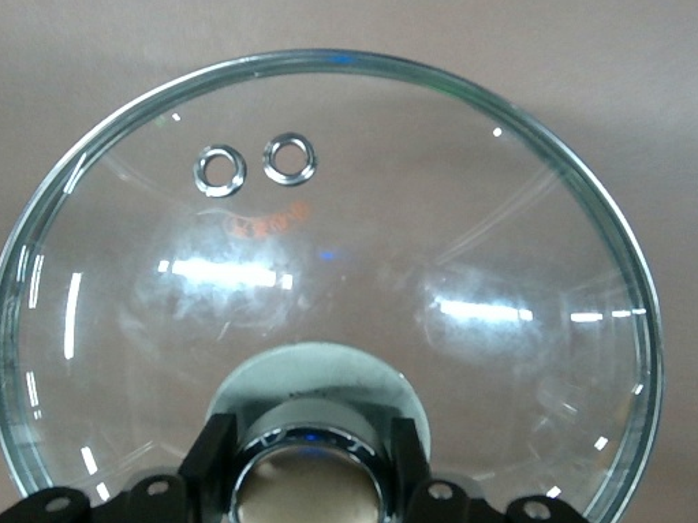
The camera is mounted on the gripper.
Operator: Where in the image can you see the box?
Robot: I can't see the box here.
Operator: Say whether the lid at [314, 258] is located less than 20 cm from the camera that shot this. Reply YES or NO.
Robot: NO
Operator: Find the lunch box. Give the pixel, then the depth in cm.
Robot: I can't tell, because I don't see any lunch box.
